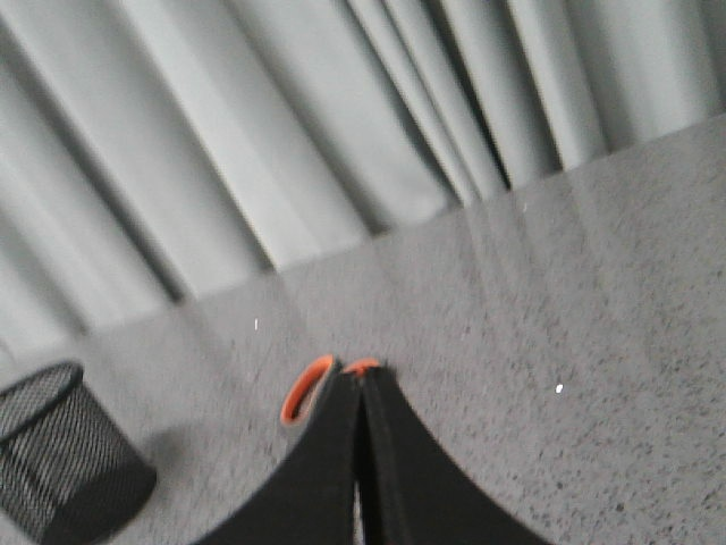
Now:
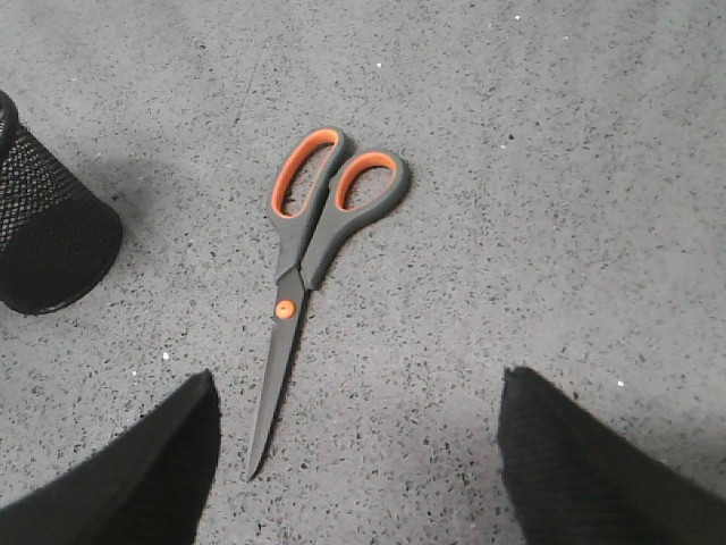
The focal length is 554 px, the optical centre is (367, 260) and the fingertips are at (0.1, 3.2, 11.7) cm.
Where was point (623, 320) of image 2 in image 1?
[585, 419]
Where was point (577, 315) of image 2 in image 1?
[546, 426]
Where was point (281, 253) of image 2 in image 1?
[289, 449]
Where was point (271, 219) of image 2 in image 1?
[282, 431]
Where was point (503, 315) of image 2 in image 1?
[483, 443]
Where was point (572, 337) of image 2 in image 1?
[545, 444]
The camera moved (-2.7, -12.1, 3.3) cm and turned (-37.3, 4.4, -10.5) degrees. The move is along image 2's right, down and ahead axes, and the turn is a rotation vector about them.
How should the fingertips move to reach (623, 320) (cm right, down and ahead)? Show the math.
Same point in image 1: (585, 419)
Lens distortion: small
With the camera's turn undone = (585, 419) rotated by (37.3, -4.4, 10.5) degrees = (540, 81)
Disparity in y = 81 - 320 = -239 px
Pixels from centre = 81 - 260 = -179 px
Depth = (focal length · move down - pixels from centre · move ahead) / disparity = (554 · (-12.1) - (-179) · 3.3) / (-239) = (-6703.4 - (-590.7)) / (-239) = -6112.7 / (-239) = 25.6 cm
Right of the camera = (x - centre x) · depth / focal length = (623 - 367) · 25.6 / 554 = 11.8 cm
Down from the camera = (y - centre y) · depth / focal length = (320 - 260) · 25.6 / 554 = 2.8 cm
From the fingertips = (right, down, depth) - fingertips = (11.8, 2.8, 25.6) - (0.1, 3.2, 11.7) = (11.7, -0.4, 13.9) cm
Would the fingertips close on that exact spot? no
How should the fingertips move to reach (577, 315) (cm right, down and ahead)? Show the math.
Same point in image 1: (546, 426)
Lens distortion: small
With the camera's turn undone = (546, 426) rotated by (37.3, -4.4, 10.5) degrees = (501, 81)
Disparity in y = 81 - 315 = -234 px
Pixels from centre = 81 - 260 = -179 px
Depth = (focal length · move down - pixels from centre · move ahead) / disparity = (554 · (-12.1) - (-179) · 3.3) / (-234) = (-6703.4 - (-590.7)) / (-234) = -6112.7 / (-234) = 26.1 cm
Right of the camera = (x - centre x) · depth / focal length = (577 - 367) · 26.1 / 554 = 9.9 cm
Down from the camera = (y - centre y) · depth / focal length = (315 - 260) · 26.1 / 554 = 2.6 cm
From the fingertips = (right, down, depth) - fingertips = (9.9, 2.6, 26.1) - (0.1, 3.2, 11.7) = (9.8, -0.6, 14.4) cm
Would the fingertips close on that exact spot? no
